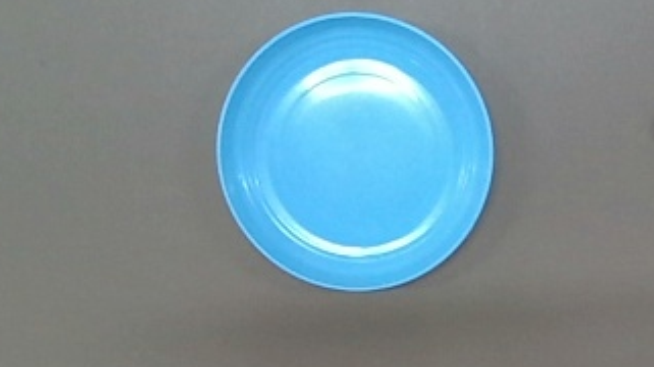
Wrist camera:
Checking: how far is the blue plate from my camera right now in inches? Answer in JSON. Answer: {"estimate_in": 22.7}
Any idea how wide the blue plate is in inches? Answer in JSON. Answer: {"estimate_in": 7.7}
